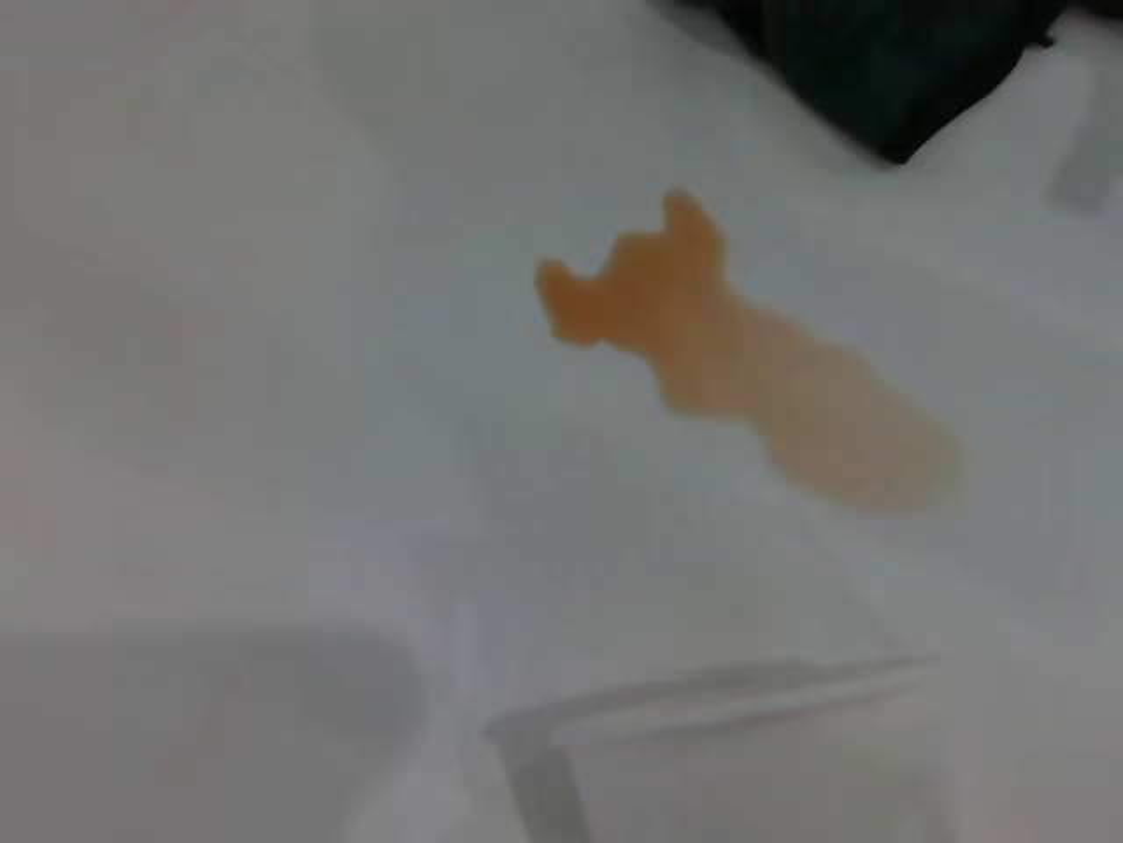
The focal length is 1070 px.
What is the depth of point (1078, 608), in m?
0.27
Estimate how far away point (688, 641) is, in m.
0.25
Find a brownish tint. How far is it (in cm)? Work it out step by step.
Location: (839, 431)
Edge pixels: (611, 255), (891, 510)
Apparent span = √((891 − 611)² + (510 − 255)²) = 379 px
True span ≈ 9.9 cm
Depth = focal length × true span / apparent span = 1070 × 9.9 / 379 = 27.9 cm
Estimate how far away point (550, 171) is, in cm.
29.5
